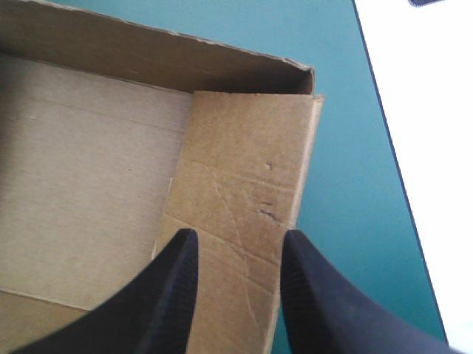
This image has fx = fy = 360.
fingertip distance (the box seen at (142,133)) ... 18.9cm
